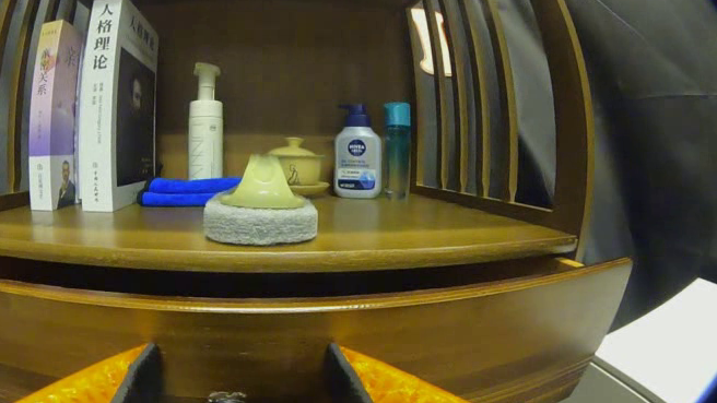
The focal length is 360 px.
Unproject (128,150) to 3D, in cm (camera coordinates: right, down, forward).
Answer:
(-23.7, -6.6, 31.6)

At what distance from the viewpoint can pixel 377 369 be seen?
0.414ft

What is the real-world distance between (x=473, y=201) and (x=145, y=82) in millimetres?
427

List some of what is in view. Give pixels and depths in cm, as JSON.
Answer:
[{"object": "wooden cabinet drawer", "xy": [4, 328], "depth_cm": 9.7}, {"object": "small lidded pot", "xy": [297, 163], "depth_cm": 41.5}, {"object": "blue-capped bottle", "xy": [359, 153], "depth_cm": 45.7}, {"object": "countertop", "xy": [398, 239], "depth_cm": 23.9}, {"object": "folded blue cloth", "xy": [188, 187], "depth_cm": 34.0}, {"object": "white pump bottle", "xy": [204, 126], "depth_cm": 38.9}]

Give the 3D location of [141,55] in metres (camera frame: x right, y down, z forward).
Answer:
(-0.242, -0.207, 0.334)

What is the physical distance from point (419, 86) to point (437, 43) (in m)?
0.096

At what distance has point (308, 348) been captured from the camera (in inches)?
5.55

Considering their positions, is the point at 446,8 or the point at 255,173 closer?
the point at 255,173

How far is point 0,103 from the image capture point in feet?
0.712

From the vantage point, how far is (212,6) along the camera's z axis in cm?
46.1

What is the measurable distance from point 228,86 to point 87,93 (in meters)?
0.254

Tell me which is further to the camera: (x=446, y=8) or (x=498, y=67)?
(x=446, y=8)

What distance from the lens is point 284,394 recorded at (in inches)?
5.47

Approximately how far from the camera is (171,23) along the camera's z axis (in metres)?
0.445

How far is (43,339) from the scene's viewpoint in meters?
0.105

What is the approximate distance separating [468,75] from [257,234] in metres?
0.353

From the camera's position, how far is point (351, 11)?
0.525 m
